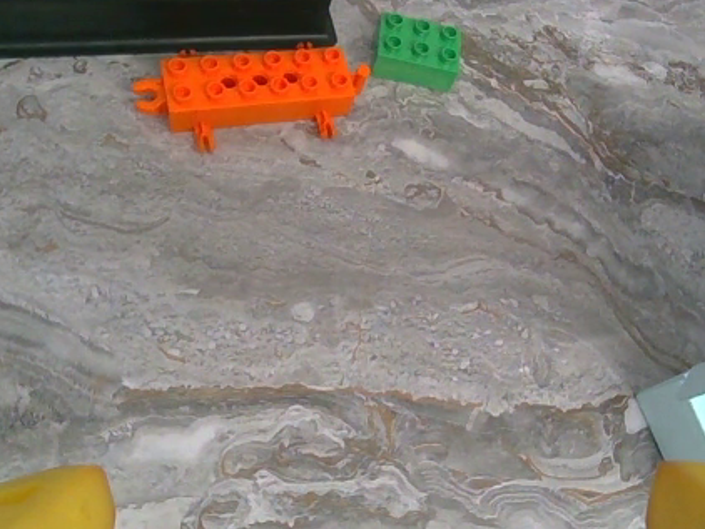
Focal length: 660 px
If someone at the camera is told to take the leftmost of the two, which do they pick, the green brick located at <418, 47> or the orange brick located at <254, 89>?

the orange brick

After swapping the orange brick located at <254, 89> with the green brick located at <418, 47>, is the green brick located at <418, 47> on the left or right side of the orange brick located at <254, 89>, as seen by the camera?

left

